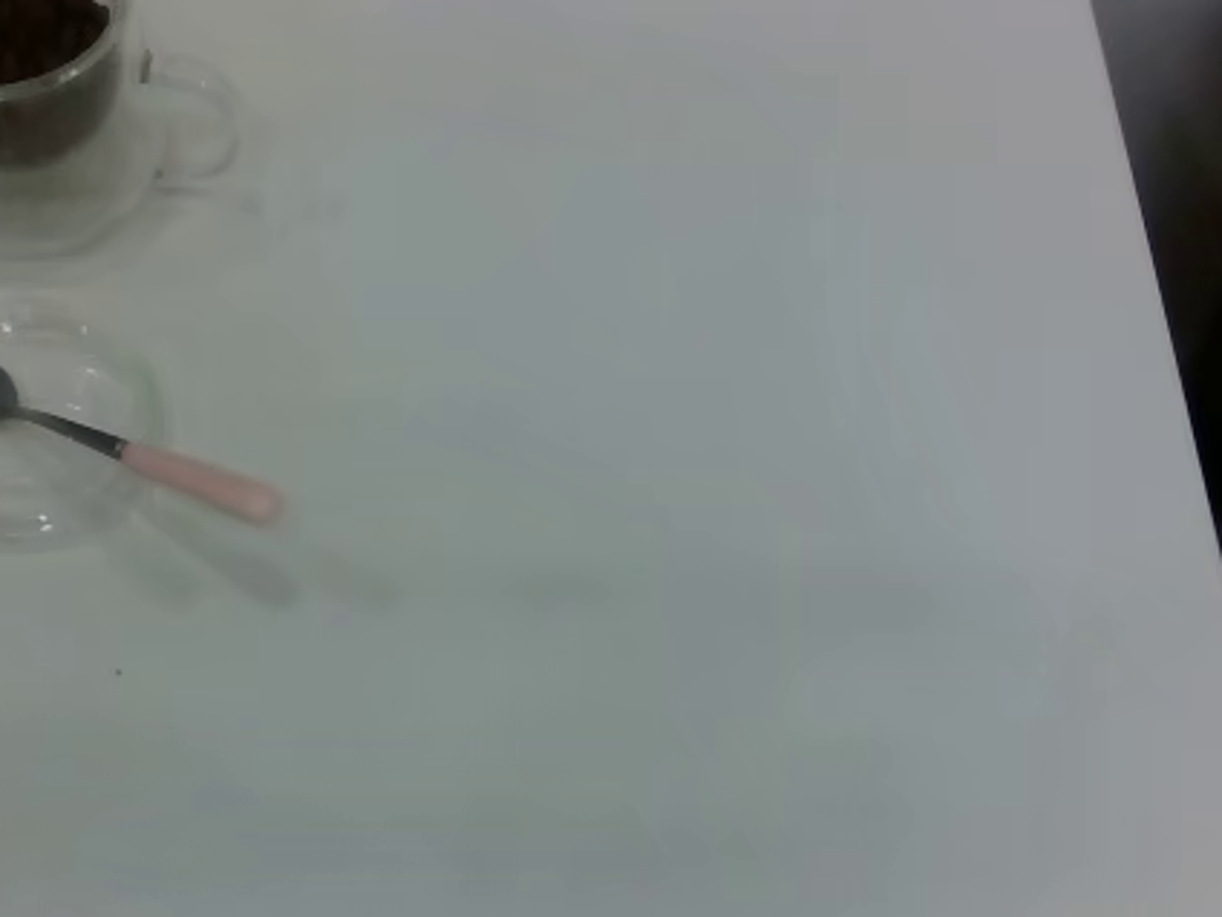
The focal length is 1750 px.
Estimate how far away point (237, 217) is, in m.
0.601
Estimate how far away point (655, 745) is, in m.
0.516
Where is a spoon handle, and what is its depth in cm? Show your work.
Position in the image: (243, 497)
Endpoints: (17, 417), (281, 511)
Size in the image = √((281 - 17)² + (511 - 417)²) = 280 px
Actual size ≈ 9.2 cm
Depth = focal length · actual size / size in the image = 1750 · 9.2 / 280 = 57.5 cm
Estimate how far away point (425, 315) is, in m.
0.585
